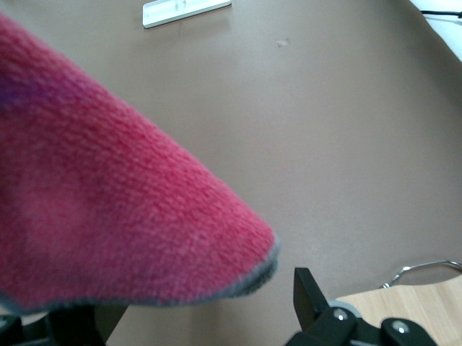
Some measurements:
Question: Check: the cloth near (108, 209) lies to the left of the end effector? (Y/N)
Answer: Y

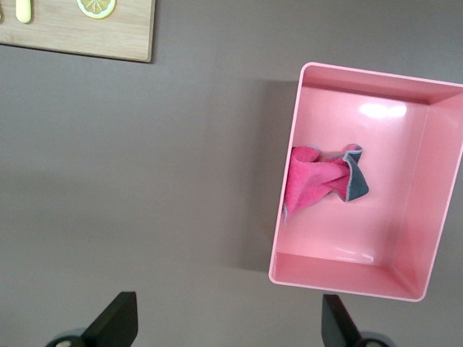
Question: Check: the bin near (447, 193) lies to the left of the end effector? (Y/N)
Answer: N

